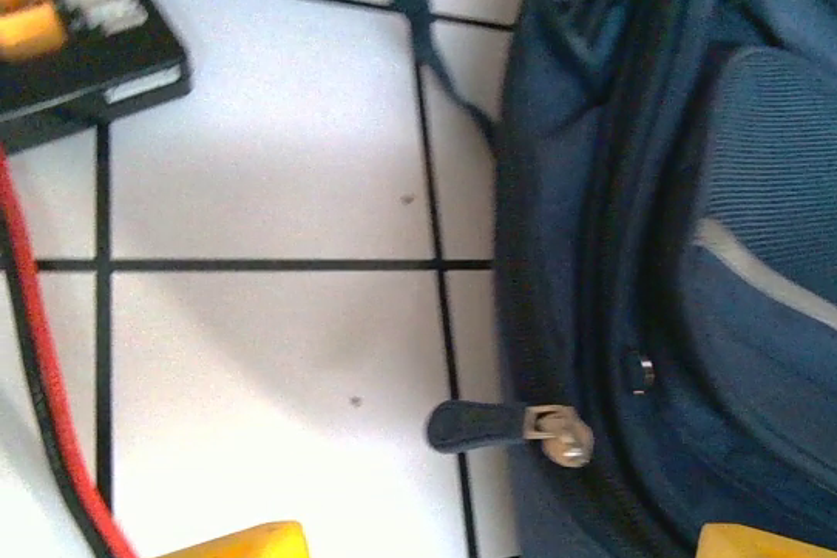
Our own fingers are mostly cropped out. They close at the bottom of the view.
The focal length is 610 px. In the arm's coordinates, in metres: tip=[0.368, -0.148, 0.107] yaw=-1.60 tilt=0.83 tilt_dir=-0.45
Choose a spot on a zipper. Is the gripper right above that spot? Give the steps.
Zipper: pixel (460, 427)
Spot straight below the gripper: (364, 529)
Gap right in the image: about 0.012 m
Gap up in the image: about 0.026 m
Image right, in the arm's axes = (cos(yaw), sin(yaw)) = (cos(-1.60), sin(-1.60)) = (-0.029, -1.000)
Image up, in the arm's axes = (-sin(yaw), cos(yaw)) = (1.000, -0.029)
Move = gap right * image right + gap up * image up = 0.012 * (-0.029, -1.000) + 0.026 * (1.000, -0.029) = (0.026, -0.013) m
Goal = tip + move = (0.368, -0.148) + (0.026, -0.013) = (0.394, -0.161) m
Distance to move = sqrt(0.026^2 + (-0.013)^2) = 0.029 m
Lined up (within 0.02 m)? 0.029 >= 0.02, so no
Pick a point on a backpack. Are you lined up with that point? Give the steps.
Backpack: pixel (738, 142)
Spot straight below the gripper: (364, 529)
Gap right in the image: about 0.096 m
Gap up in the image: about 0.115 m
Image right, in the arm's axes = (cos(yaw), sin(yaw)) = (cos(-1.60), sin(-1.60)) = (-0.029, -1.000)
Image up, in the arm's axes = (-sin(yaw), cos(yaw)) = (1.000, -0.029)
Move = gap right * image right + gap up * image up = 0.096 * (-0.029, -1.000) + 0.115 * (1.000, -0.029) = (0.112, -0.099) m
Goal = tip + move = (0.368, -0.148) + (0.112, -0.099) = (0.480, -0.247) m
Distance to move = sqrt(0.112^2 + (-0.099)^2) = 0.149 m
Lined up (within 0.02 m)? 0.149 >= 0.02, so no
